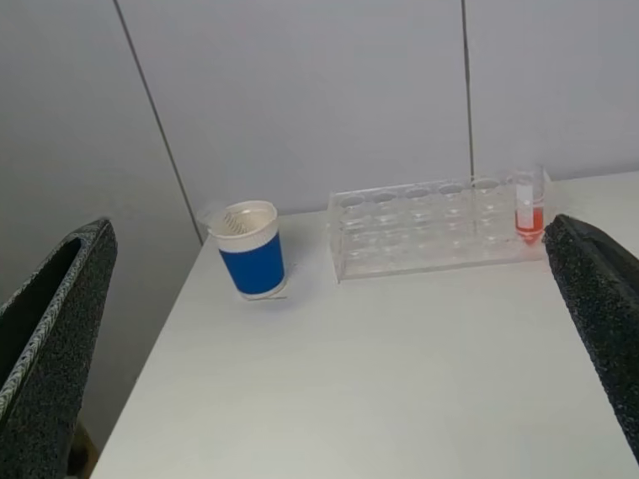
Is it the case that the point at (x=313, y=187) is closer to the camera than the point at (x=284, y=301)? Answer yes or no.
No

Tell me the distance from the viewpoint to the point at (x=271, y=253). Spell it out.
Fifty-nine centimetres

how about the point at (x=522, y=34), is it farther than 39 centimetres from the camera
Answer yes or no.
Yes

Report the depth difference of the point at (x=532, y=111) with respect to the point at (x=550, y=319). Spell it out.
Seventeen centimetres

